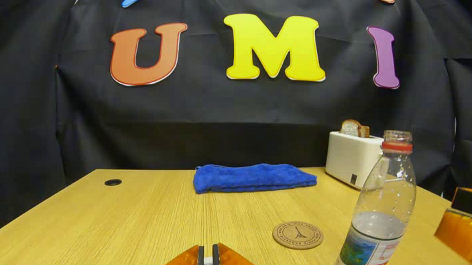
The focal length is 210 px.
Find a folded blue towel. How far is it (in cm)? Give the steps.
Pixel: (255, 177)
Endpoints: (193, 179), (315, 175)
Apparent span = sqrt((315 - 193)^2 + (179 - 175)^2) = 122 px
True span: about 34.8 cm
Depth = focal length * true span / apparent span = 210 * 34.8 / 122 = 59.9 cm
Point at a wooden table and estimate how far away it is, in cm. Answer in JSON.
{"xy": [78, 243], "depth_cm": 28.6}
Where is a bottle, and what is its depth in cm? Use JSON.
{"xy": [373, 223], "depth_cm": 12.8}
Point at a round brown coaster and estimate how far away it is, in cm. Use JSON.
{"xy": [298, 235], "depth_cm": 32.5}
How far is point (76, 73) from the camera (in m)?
0.705
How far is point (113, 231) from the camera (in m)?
0.337
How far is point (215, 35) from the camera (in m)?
0.652
